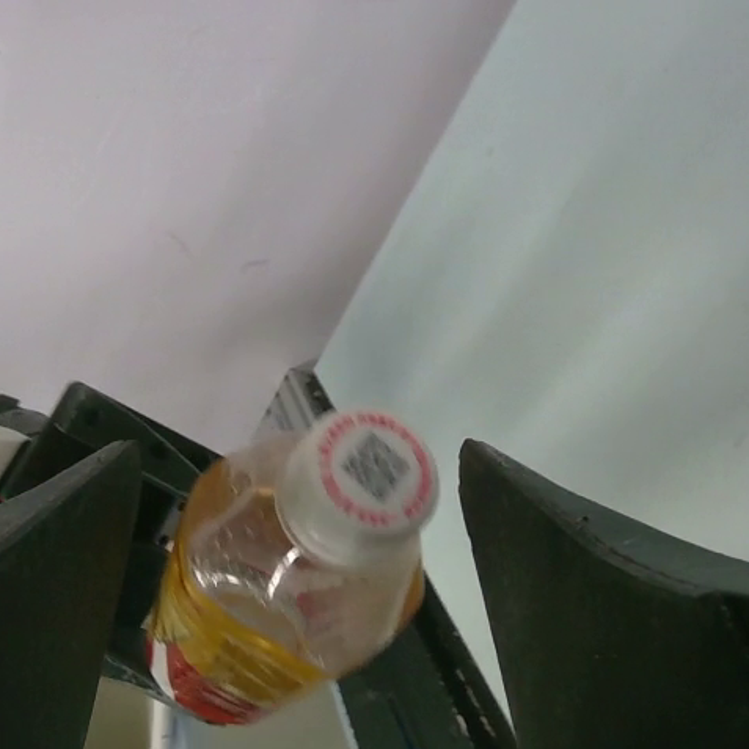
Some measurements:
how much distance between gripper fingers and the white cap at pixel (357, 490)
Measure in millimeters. 28 millimeters
